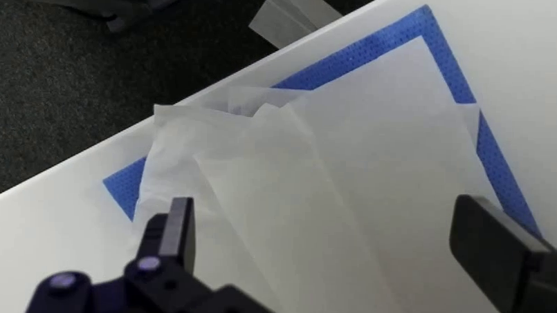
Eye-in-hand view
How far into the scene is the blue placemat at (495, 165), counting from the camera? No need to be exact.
Approximately 31cm.
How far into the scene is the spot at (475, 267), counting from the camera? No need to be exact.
Approximately 15cm.
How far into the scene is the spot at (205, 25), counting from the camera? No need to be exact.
Approximately 119cm.
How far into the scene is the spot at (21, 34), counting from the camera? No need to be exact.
Approximately 123cm.
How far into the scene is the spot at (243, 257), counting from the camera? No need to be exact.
Approximately 34cm.
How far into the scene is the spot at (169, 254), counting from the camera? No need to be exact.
Approximately 12cm.
